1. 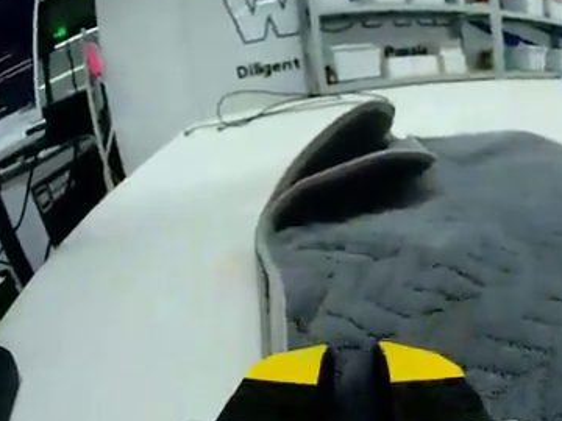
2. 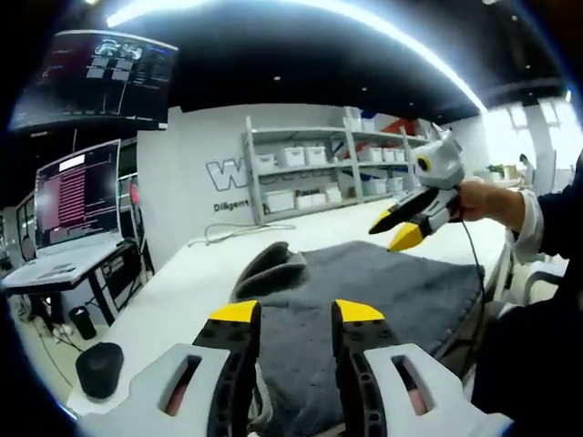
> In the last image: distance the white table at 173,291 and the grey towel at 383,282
about 41 cm
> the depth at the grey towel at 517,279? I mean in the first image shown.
about 12 cm
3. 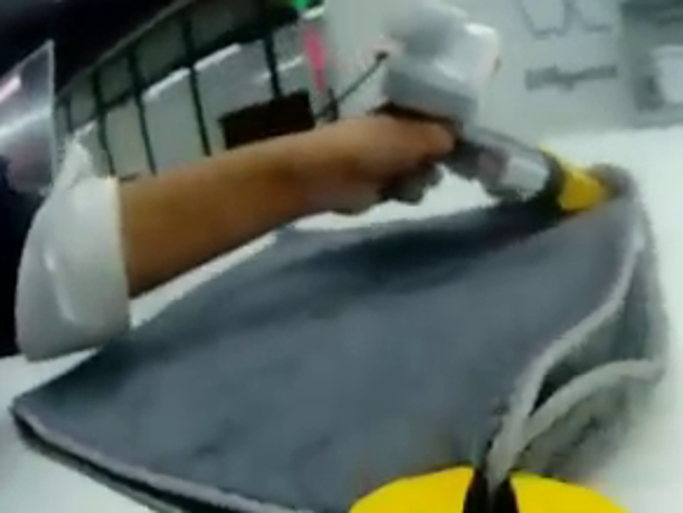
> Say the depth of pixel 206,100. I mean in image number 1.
about 266 cm
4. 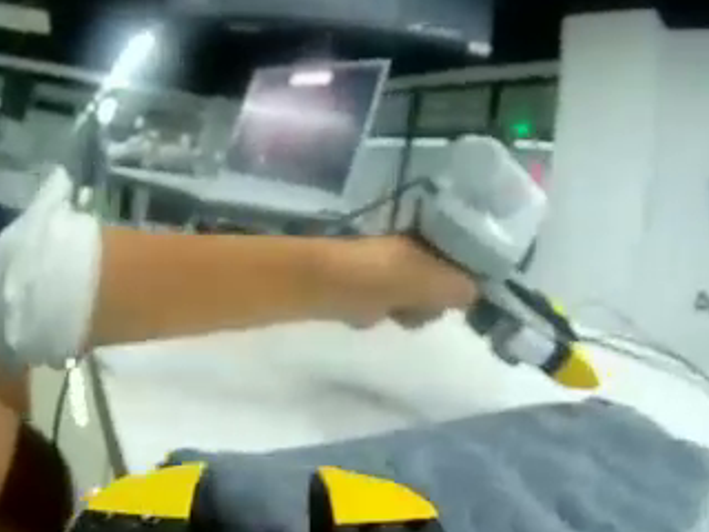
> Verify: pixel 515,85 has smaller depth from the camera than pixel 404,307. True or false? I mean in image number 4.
false
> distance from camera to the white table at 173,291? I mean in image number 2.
about 34 cm
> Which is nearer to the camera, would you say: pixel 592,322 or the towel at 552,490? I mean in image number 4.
the towel at 552,490
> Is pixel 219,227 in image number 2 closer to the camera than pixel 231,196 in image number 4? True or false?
false
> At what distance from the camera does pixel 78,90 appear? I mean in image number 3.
about 529 cm
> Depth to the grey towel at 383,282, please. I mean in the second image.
about 25 cm
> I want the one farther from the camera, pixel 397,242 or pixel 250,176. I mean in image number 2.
pixel 250,176
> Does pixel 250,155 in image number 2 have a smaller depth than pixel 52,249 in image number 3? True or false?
false
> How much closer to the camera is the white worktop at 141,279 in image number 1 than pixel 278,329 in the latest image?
26 cm
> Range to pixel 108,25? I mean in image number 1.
about 212 cm
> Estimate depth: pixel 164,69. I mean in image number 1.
about 236 cm
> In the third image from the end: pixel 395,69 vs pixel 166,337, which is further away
pixel 395,69
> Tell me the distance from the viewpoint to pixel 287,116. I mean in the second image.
about 305 cm
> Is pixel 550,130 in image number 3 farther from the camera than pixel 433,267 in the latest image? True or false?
true
